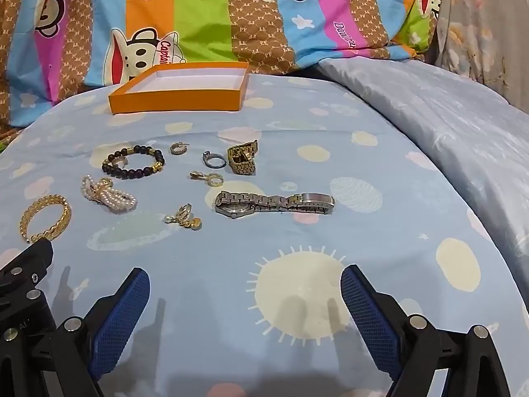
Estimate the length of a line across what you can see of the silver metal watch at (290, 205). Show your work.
Physical size ≈ 9.1 cm
Endpoints: (215, 204), (333, 207)
Apparent size = √((333 − 215)² + (207 − 204)²) = 118 px
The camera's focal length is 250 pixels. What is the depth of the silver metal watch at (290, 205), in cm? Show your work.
Distance from the camera = focal length × physical size ÷ apparent size = 250 × 9.1 ÷ 118 = 19.3 cm
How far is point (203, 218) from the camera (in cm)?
18.6
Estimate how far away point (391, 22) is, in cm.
59.3
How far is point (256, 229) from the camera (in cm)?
17.8
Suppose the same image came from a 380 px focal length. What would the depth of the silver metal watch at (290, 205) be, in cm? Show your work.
Distance from the camera = focal length × physical size ÷ apparent size = 380 × 9.1 ÷ 118 = 29.3 cm
